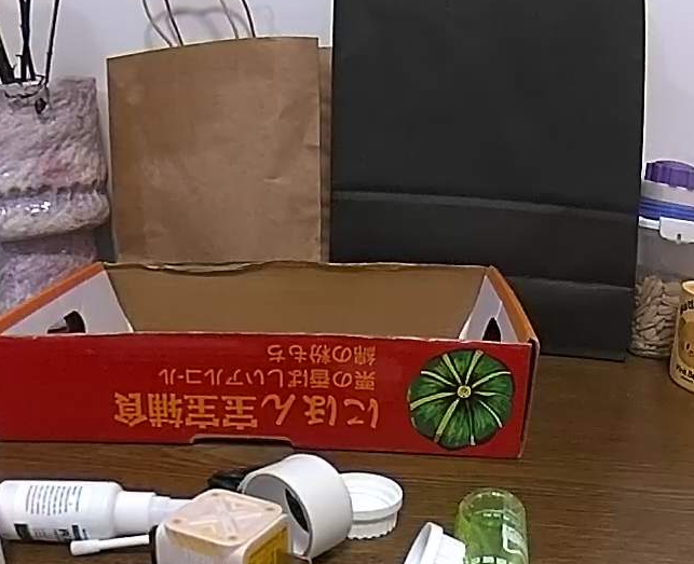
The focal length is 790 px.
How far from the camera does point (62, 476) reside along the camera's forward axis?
0.419 meters

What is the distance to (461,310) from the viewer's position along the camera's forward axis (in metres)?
0.657

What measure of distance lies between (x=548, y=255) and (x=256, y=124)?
0.905ft

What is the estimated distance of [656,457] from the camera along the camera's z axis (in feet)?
1.510

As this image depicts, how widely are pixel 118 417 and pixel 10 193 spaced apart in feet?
1.073

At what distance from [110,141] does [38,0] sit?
19.2cm

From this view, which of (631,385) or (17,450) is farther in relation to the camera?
(631,385)

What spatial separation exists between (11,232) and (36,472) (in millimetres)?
334

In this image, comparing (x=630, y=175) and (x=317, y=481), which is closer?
(x=317, y=481)

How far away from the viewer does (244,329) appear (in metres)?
0.674

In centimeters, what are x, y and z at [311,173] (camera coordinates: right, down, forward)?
(-3.0, -9.8, 71.5)

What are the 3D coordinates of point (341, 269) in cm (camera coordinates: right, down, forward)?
(-0.4, -1.1, 65.8)

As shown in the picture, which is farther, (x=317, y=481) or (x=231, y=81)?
(x=231, y=81)

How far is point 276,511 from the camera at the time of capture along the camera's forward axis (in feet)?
1.035

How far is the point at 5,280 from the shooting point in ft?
2.375

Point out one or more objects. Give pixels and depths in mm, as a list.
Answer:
- white nasal spray bottle [72,510]: 336 mm
- white round adapter [304,499]: 317 mm
- flat white lid [375,499]: 363 mm
- cream wall charger [223,553]: 292 mm

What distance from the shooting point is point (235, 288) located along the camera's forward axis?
66.8cm

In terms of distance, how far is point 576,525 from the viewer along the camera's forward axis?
37.5 cm
